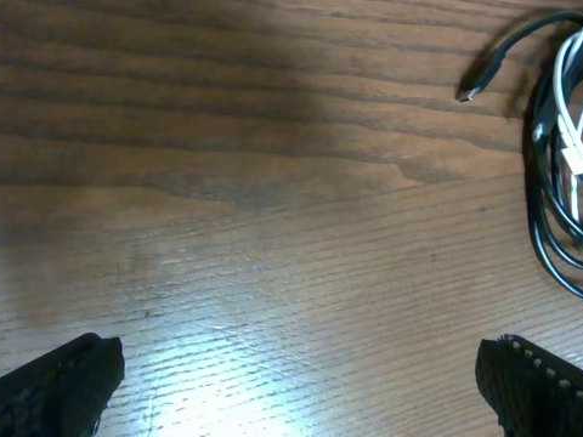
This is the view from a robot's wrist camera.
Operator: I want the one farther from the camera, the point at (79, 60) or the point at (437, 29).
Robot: The point at (437, 29)
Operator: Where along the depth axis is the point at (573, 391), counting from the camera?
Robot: Approx. 0.067m
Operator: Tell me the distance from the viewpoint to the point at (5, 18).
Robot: Approx. 0.129m
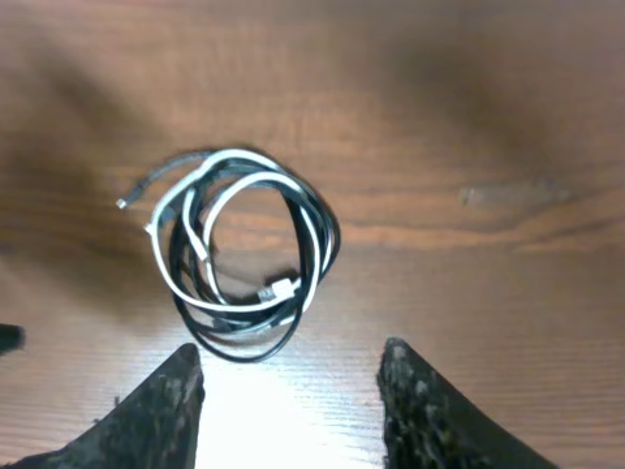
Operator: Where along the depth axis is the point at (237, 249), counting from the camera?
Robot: Approx. 0.338m
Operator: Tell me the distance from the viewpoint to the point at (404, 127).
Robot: Approx. 0.342m
